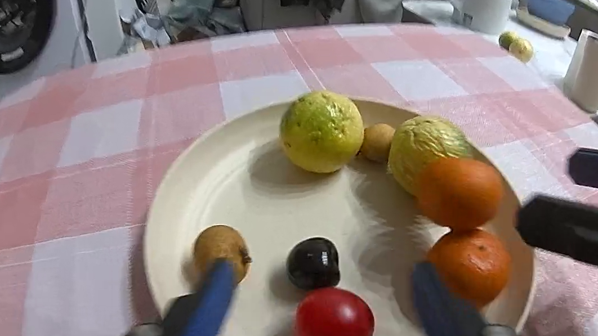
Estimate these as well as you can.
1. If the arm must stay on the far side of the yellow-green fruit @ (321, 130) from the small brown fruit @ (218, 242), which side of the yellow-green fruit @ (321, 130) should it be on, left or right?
right
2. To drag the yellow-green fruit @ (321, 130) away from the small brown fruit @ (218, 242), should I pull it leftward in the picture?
no
